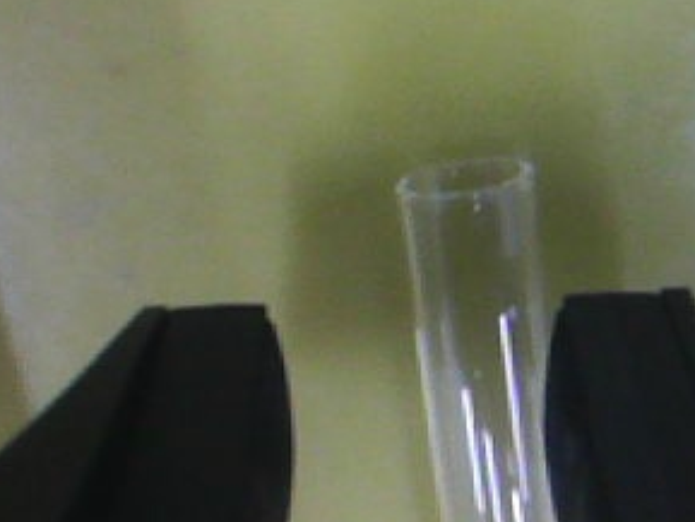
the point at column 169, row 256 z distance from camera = 15.2 cm
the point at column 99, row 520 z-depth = 8.4 cm
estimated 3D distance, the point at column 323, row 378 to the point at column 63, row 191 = 4.0 cm
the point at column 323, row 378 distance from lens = 15.4 cm
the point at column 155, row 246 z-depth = 15.2 cm
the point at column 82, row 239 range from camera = 15.3 cm
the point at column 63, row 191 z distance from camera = 15.1 cm
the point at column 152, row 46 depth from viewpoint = 14.4 cm
